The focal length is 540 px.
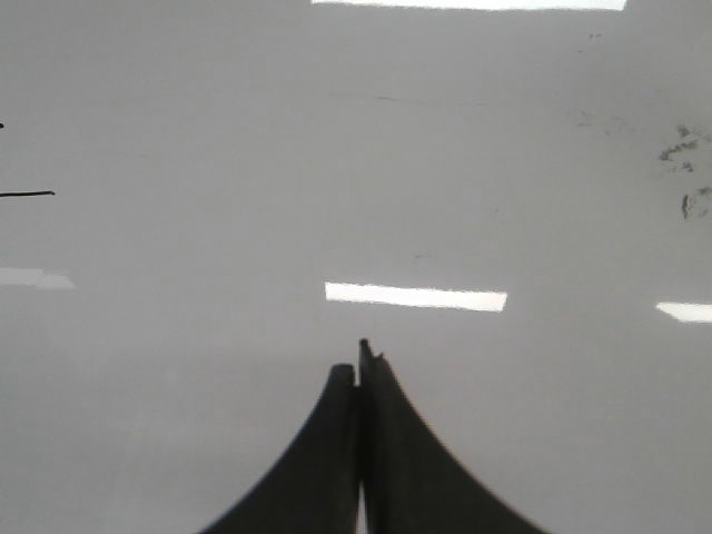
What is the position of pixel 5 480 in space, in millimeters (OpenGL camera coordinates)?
(-204, -129, -314)

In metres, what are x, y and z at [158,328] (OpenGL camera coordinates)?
(-0.120, -0.044, -0.325)

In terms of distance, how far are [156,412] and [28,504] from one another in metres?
0.087

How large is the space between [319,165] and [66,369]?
0.193m

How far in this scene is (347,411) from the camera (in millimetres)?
91

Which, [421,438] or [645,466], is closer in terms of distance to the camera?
[421,438]

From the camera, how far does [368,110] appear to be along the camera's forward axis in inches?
13.23

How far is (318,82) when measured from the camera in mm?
339

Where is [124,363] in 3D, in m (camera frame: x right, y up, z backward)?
(-0.139, -0.064, -0.323)

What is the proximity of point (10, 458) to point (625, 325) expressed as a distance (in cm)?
36.0

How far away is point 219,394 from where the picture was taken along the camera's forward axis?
1.038 feet

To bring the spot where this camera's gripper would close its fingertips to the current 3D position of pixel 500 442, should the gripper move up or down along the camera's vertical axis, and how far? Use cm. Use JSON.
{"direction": "down", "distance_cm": 7.2}

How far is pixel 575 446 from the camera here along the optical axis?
0.302 meters

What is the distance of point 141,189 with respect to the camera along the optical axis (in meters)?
0.336

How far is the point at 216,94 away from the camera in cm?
34.1

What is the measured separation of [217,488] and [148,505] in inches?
1.56

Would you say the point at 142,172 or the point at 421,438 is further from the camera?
the point at 142,172

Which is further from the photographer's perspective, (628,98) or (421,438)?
(628,98)

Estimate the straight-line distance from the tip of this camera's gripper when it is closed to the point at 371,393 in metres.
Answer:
0.021

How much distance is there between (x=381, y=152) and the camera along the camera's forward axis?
0.332 m

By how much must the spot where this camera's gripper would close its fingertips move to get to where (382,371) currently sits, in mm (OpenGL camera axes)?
(4, 9, 9)

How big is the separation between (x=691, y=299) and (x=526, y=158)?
0.400 feet

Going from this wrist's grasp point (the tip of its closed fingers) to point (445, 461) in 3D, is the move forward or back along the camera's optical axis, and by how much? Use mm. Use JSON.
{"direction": "back", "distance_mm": 40}

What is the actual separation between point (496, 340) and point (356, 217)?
10.9cm

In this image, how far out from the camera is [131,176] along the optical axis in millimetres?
338
